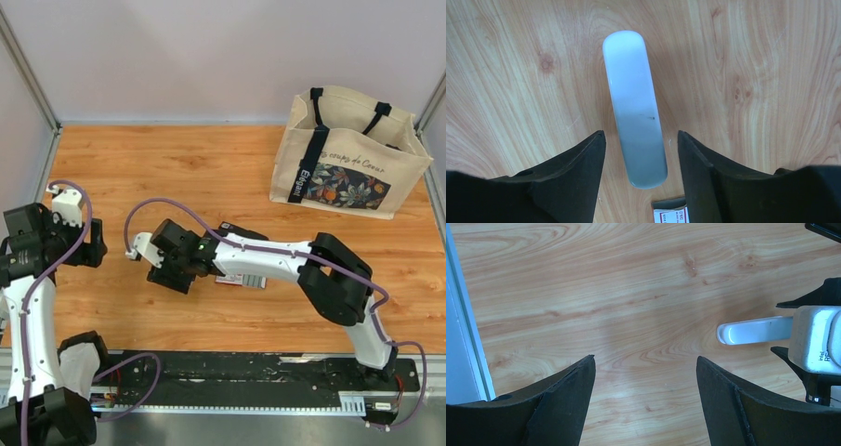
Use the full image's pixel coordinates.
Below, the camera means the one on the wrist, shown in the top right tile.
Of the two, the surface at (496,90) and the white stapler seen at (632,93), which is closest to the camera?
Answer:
white stapler seen at (632,93)
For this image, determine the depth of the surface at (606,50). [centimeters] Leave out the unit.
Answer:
11.4
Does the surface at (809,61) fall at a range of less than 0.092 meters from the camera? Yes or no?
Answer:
no
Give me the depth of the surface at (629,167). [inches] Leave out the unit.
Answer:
5.1
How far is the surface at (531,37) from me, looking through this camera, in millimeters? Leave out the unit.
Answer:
151
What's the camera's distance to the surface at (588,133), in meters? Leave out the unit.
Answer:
0.178
